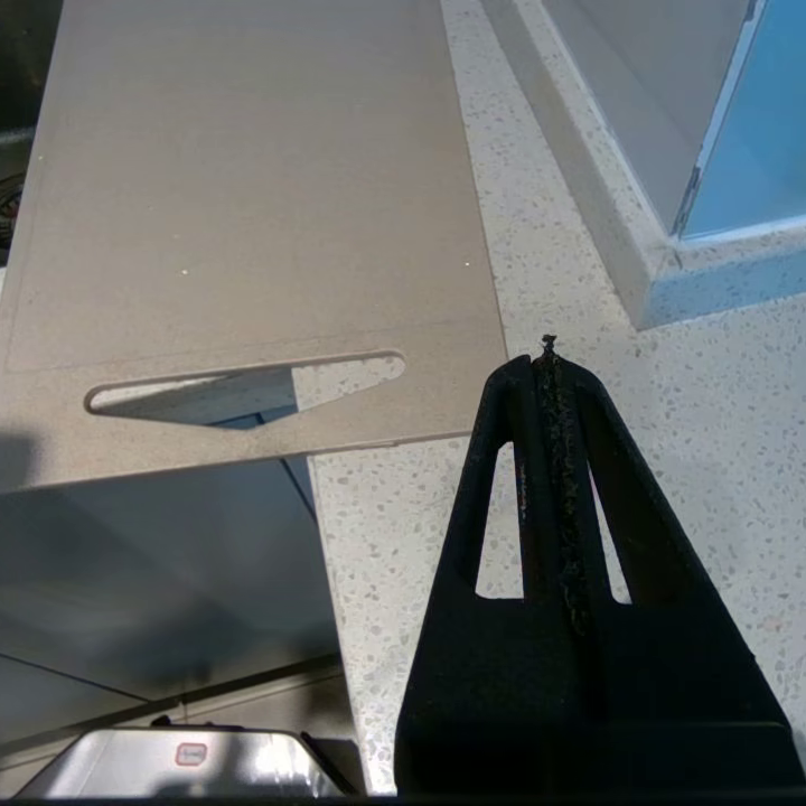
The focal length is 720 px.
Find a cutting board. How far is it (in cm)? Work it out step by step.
Pixel: (247, 223)
Edge pixels: (13, 245), (485, 245)
Size in pixels = 485 - 13 = 472 px
Actual size ~ 25.8 cm
Depth = focal length * actual size / size in pixels = 720 * 25.8 / 472 = 39.4 cm
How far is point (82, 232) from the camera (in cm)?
39.4
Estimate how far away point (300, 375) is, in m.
0.36
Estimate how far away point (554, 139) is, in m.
0.42
